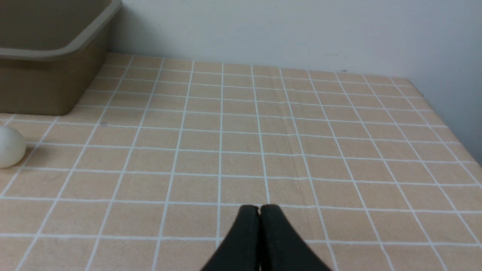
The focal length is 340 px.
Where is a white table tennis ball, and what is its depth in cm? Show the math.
Pixel: (12, 140)
Opposite edges: (13, 128), (13, 165)
Span in the image = 165 − 128 = 37 px
True span ≈ 3.4 cm
Depth = focal length × true span ÷ span in the image = 340 × 3.4 ÷ 37 = 31.2 cm
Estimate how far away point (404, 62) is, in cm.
56.8
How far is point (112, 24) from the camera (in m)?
0.537
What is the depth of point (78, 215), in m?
0.292
